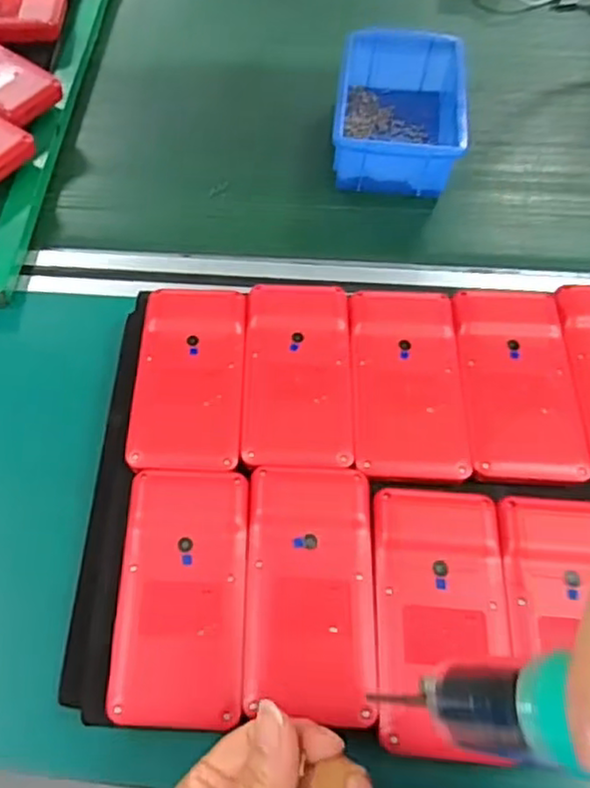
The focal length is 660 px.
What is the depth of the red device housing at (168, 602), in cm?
33.0
